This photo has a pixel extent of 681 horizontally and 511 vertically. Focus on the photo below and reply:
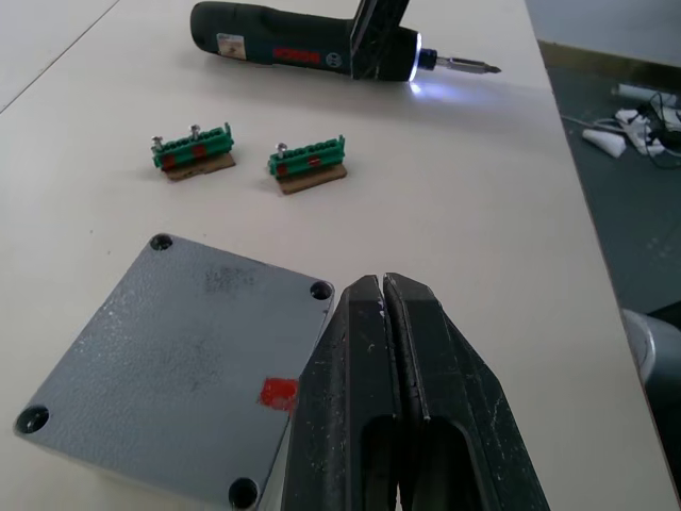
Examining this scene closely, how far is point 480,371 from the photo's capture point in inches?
2.65

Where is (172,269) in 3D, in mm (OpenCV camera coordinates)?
(-59, 5, 146)

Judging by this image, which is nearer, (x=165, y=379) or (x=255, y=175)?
(x=165, y=379)

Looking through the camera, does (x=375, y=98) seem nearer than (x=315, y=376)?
No

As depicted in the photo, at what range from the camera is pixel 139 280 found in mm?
140

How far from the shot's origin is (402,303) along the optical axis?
0.078 meters

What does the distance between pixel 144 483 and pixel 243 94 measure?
265mm

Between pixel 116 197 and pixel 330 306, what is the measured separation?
0.161 metres

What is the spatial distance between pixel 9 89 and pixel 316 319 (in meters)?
0.300

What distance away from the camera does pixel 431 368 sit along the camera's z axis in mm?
64

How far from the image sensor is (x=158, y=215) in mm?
231

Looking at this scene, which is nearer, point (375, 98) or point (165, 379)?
point (165, 379)

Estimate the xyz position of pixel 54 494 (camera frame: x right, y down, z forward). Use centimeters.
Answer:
(-10.2, 8.5, 14.6)

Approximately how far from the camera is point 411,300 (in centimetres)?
7.8

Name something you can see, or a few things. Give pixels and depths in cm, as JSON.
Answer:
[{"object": "lid", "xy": [176, 367], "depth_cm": 12.7}]

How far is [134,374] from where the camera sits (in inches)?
4.85

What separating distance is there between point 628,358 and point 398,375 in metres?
0.194

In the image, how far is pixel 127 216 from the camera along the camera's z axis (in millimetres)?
229
